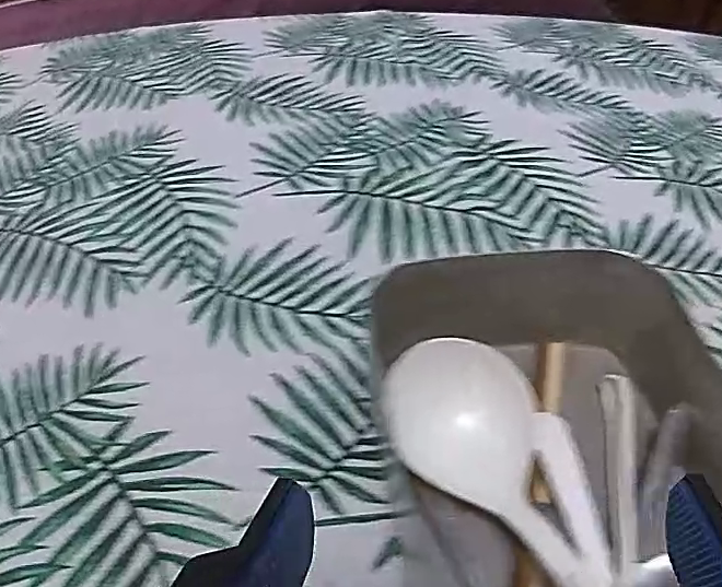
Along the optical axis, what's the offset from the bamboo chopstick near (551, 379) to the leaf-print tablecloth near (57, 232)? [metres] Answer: Approximately 0.089 meters.
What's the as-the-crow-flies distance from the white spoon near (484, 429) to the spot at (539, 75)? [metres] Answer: Estimated: 0.375 meters.
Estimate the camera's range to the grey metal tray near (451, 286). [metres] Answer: Its depth is about 0.267 meters.
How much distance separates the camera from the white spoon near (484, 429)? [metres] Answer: 0.236 meters, roughly.
